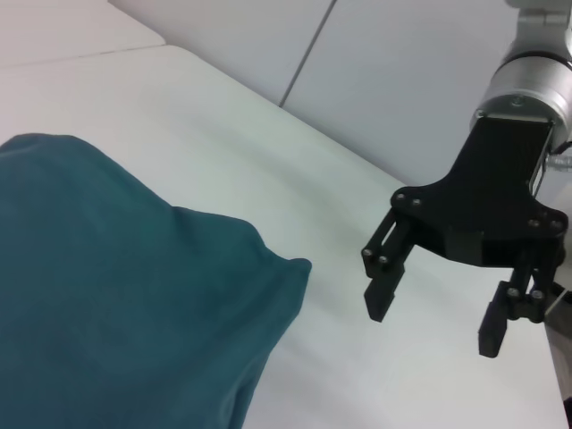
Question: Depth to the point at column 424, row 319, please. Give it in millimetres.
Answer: 475 millimetres

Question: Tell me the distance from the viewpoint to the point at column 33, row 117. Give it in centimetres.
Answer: 44.6 centimetres

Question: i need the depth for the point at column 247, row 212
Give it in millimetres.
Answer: 482 millimetres

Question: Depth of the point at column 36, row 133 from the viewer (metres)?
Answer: 0.421 metres

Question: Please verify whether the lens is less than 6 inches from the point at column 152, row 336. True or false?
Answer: false

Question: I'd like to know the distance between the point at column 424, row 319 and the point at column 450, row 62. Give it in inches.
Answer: 14.2 inches

